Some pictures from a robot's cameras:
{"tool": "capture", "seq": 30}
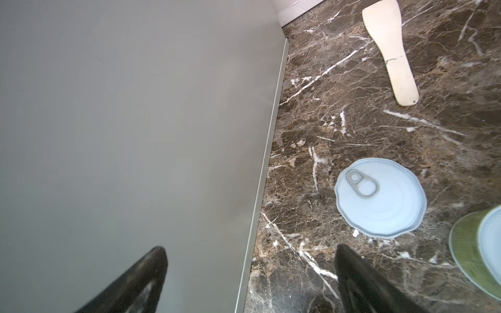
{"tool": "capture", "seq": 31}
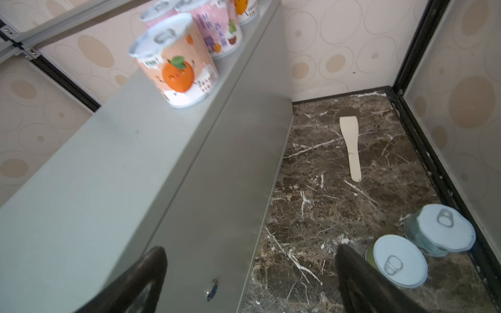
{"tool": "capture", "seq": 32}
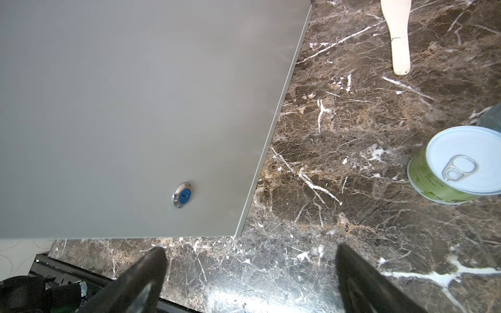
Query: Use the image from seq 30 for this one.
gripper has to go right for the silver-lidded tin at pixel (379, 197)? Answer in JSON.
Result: {"result": true}
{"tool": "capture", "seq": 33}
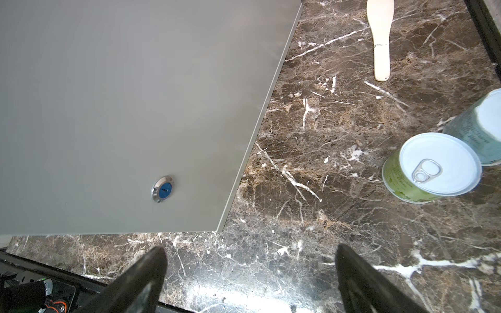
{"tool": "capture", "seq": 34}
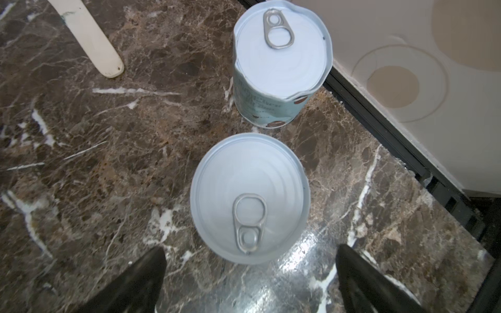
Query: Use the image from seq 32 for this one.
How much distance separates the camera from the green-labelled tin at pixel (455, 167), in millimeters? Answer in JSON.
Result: {"result_mm": 197}
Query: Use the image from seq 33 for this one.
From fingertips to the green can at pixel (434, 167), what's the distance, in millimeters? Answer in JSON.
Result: {"result_mm": 256}
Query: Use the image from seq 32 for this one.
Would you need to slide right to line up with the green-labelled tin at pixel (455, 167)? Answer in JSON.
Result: {"result": true}
